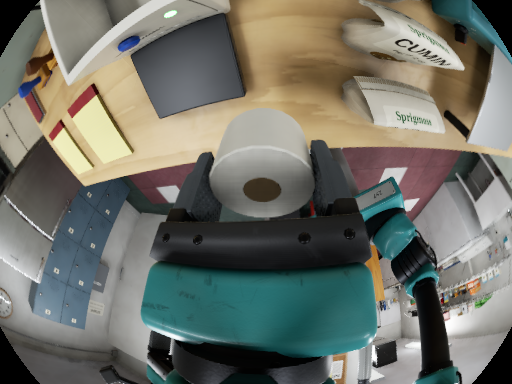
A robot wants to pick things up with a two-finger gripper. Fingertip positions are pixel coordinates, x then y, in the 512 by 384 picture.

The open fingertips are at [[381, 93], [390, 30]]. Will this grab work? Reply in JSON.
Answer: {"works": false, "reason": "finger_hits_object"}

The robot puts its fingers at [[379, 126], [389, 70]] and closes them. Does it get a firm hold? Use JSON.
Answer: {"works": true}

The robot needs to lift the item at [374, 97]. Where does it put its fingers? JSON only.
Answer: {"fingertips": [[408, 133], [415, 73]]}

